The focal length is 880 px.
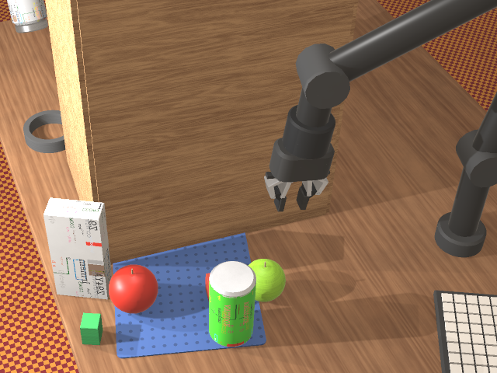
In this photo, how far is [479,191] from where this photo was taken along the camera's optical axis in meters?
1.364

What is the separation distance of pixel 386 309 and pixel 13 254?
145.8 centimetres

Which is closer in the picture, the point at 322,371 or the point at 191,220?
the point at 322,371

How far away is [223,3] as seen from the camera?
1.152 meters

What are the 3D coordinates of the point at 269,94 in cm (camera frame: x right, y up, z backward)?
(3.0, 13.4, -128.4)

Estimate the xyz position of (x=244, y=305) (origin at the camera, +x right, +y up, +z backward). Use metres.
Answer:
(-0.006, -0.166, -1.230)

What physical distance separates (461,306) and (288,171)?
0.349m

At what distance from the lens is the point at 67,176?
5.104ft

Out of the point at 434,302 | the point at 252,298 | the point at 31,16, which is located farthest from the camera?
the point at 31,16

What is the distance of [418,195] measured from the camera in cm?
155.2

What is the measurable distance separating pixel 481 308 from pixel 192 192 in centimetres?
47.7

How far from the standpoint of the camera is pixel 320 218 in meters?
1.500

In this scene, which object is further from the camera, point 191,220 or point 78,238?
point 191,220

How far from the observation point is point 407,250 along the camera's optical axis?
145.3 cm

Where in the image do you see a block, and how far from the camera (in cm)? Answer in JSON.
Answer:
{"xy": [91, 329], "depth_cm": 126.4}

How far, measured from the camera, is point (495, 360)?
4.185 feet

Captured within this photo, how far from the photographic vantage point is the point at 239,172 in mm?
1369

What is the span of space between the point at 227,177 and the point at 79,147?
23.1 centimetres
